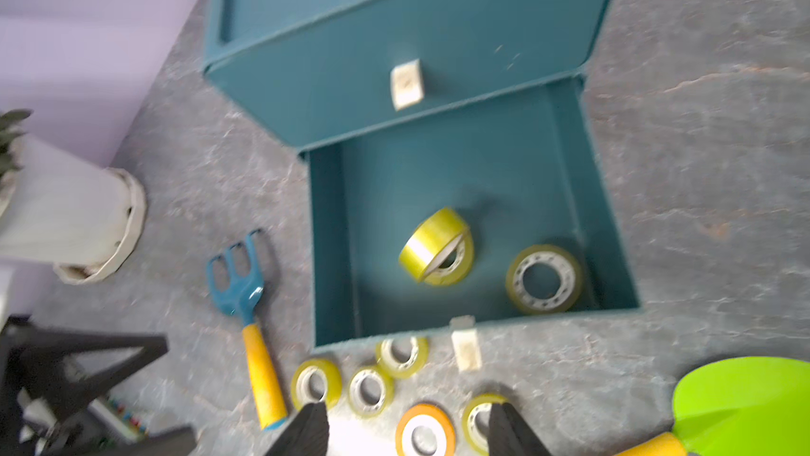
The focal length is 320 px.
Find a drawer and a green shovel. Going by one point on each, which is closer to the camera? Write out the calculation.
Drawer: pixel (309, 35), depth ≈ 13.9 cm
Green shovel: pixel (760, 411), depth ≈ 22.8 cm
Compare the depths: 13.9 < 22.8
Answer: drawer
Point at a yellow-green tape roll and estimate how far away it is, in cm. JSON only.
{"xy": [542, 255], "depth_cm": 21.8}
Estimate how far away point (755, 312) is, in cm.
24.8
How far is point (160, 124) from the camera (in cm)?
50.4
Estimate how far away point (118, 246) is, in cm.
44.8
